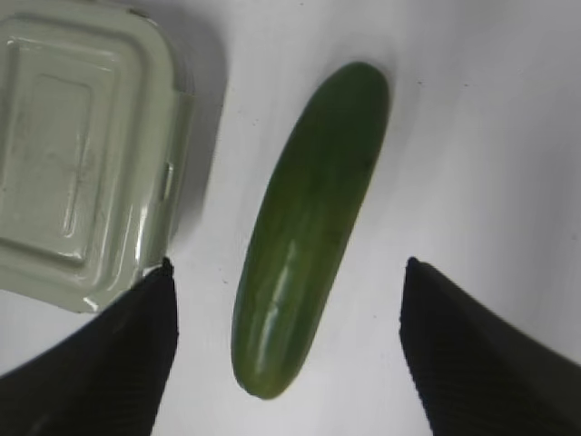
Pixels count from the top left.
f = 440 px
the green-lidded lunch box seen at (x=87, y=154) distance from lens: 21.9 cm
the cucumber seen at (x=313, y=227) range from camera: 22.0 cm
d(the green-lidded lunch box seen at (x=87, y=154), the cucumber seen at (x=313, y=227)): 11.6 cm
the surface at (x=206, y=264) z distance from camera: 27.4 cm
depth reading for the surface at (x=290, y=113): 25.7 cm
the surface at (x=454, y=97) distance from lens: 24.0 cm
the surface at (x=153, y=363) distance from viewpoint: 10.2 cm
